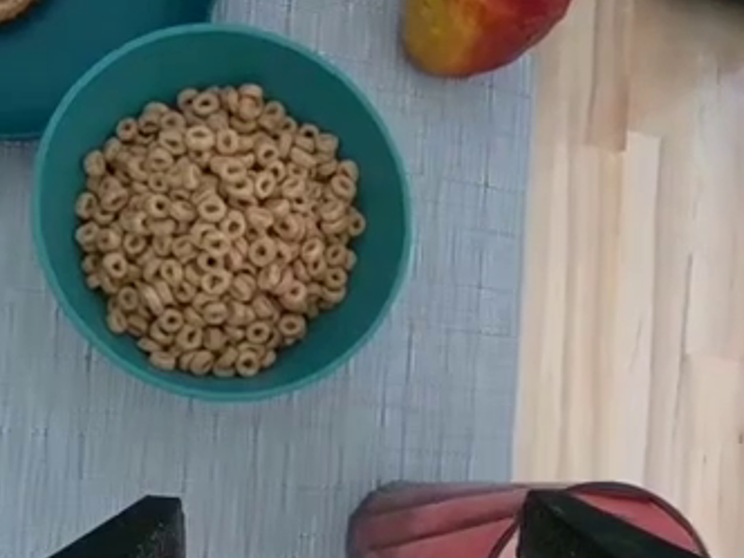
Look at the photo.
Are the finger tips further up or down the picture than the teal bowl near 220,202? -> Down
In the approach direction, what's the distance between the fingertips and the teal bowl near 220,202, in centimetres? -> Approx. 21.1 cm
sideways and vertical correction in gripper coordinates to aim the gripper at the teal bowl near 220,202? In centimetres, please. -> 3.9 cm left, then 2.1 cm up
